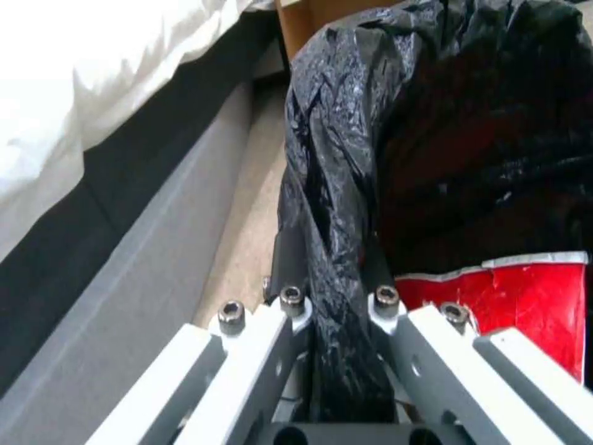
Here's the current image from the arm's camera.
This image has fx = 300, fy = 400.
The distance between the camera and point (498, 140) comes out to 16.5 centimetres.
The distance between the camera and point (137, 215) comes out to 50.0 centimetres.
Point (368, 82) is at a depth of 11.1 centimetres.
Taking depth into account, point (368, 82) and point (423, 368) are 7.6 centimetres apart.
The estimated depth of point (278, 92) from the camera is 125.9 centimetres.
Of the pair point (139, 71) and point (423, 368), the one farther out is point (139, 71).
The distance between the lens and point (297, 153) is 11.7 centimetres.
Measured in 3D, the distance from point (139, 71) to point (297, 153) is 43.0 centimetres.
